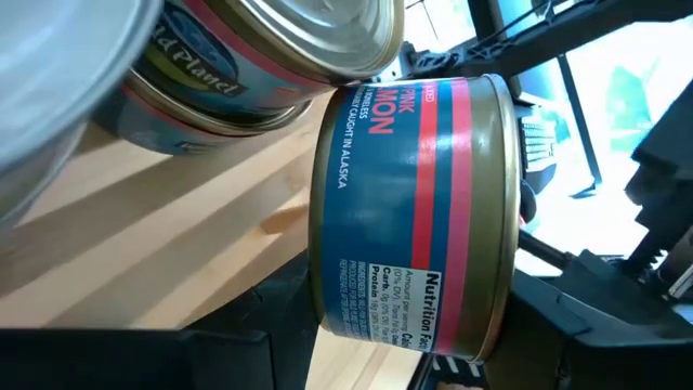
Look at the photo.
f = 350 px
Prompt: Report the point-to-point distance between point x=485, y=293 and point x=494, y=220.
[A] 33 mm
[B] 18 mm
Response: [B]

Prompt: How far would I have to move to get from point x=338, y=196 to point x=655, y=189 in a straight line?
[A] 170 mm
[B] 65 mm
[C] 105 mm
Response: [A]

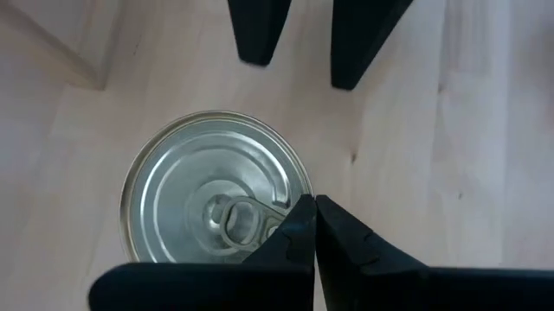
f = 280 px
Prompt: Report the point-to-point distance between point x=420, y=155 and point x=383, y=158.
[A] 11 mm
[B] 23 mm
Response: [B]

Prompt: How far would I have to move to get from point x=492, y=231 to point x=277, y=245 in a straight line?
[A] 305 mm
[B] 165 mm
[C] 561 mm
[D] 90 mm
Response: [B]

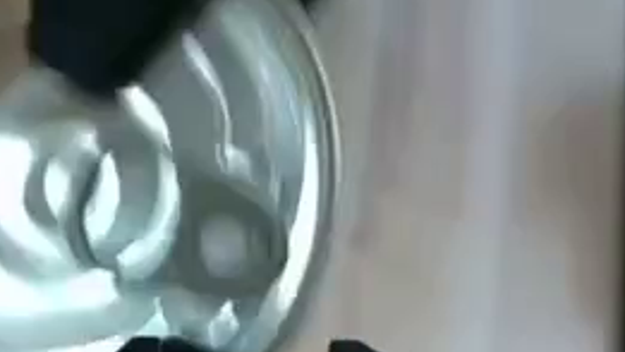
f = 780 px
Prompt: Report the point-to-point distance between point x=381, y=288 and point x=571, y=156.
[A] 305 mm
[B] 159 mm
[C] 43 mm
[D] 83 mm
Response: [D]

Prompt: How far would I have to move to get from point x=252, y=243 to point x=448, y=219 in a straight line?
[A] 28 mm
[B] 59 mm
[C] 264 mm
[D] 124 mm
Response: [D]

